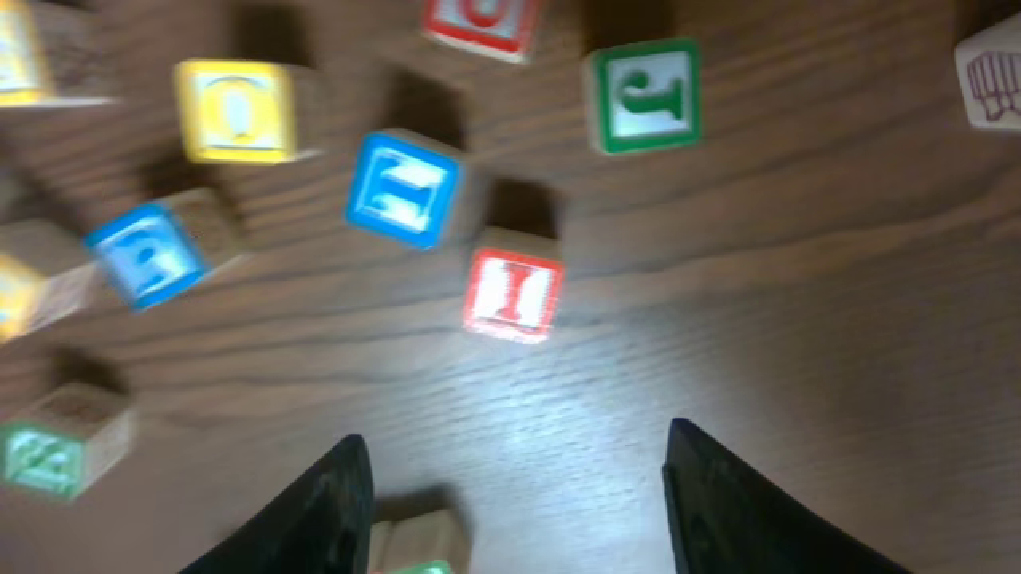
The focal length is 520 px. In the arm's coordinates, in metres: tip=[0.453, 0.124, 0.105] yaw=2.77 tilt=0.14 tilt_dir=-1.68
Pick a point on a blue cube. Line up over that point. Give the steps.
Blue cube: at (409, 176)
Going straight down, the gripper lands at: (516, 315)
Gap right in the picture: about -0.035 m
Gap up in the picture: about 0.046 m
Picture right, in the arm's axes = (cos(yaw), sin(yaw)) = (cos(2.77), sin(2.77)) = (-0.932, 0.363)
Picture up, in the arm's axes = (-sin(yaw), cos(yaw)) = (-0.363, -0.932)
Move = gap right * picture right + gap up * picture up = -0.035 * (-0.932, 0.363) + 0.046 * (-0.363, -0.932) = (0.016, -0.056) m
Target = tip + move = (0.453, 0.124) + (0.016, -0.056) = (0.469, 0.068) m
Distance to move = sqrt(0.016^2 + (-0.056)^2) = 0.058 m
Lined up to begin with (within 0.02 m)? 0.058 >= 0.02, so no
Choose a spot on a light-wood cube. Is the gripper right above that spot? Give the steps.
Light-wood cube: at (69, 437)
Going straight down, the gripper lands at: (516, 315)
Gap right in the picture: about -0.177 m
Gap up in the picture: about -0.057 m
Picture right, in the arm's axes = (cos(yaw), sin(yaw)) = (cos(2.77), sin(2.77)) = (-0.932, 0.363)
Picture up, in the arm's axes = (-sin(yaw), cos(yaw)) = (-0.363, -0.932)
Move = gap right * picture right + gap up * picture up = -0.177 * (-0.932, 0.363) + (-0.057) * (-0.363, -0.932) = (0.186, -0.011) m
Target = tip + move = (0.453, 0.124) + (0.186, -0.011) = (0.639, 0.113) m
Distance to move = sqrt(0.186^2 + (-0.011)^2) = 0.186 m
Lined up (within 0.02 m)? 0.186 >= 0.02, so no
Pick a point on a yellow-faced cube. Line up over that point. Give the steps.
Yellow-faced cube: at (246, 101)
Going straight down, the gripper lands at: (516, 315)
Gap right in the picture: about -0.084 m
Gap up in the picture: about 0.069 m
Picture right, in the arm's axes = (cos(yaw), sin(yaw)) = (cos(2.77), sin(2.77)) = (-0.932, 0.363)
Picture up, in the arm's axes = (-sin(yaw), cos(yaw)) = (-0.363, -0.932)
Move = gap right * picture right + gap up * picture up = -0.084 * (-0.932, 0.363) + 0.069 * (-0.363, -0.932) = (0.053, -0.095) m
Target = tip + move = (0.453, 0.124) + (0.053, -0.095) = (0.506, 0.029) m
Distance to move = sqrt(0.053^2 + (-0.095)^2) = 0.109 m
Lined up to begin with (within 0.02 m)? 0.109 >= 0.02, so no
